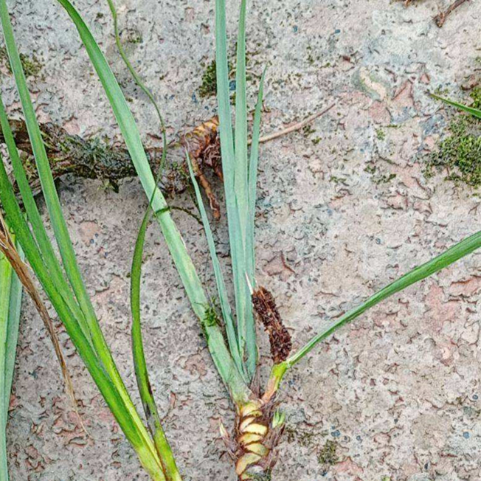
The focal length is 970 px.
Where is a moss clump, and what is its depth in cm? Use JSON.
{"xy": [209, 81], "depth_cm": 39.4}
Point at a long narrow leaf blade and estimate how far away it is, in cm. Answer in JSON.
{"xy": [144, 369], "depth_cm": 34.6}
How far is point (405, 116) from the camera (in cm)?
38.6
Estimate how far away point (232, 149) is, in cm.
35.9
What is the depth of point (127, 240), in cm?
39.1
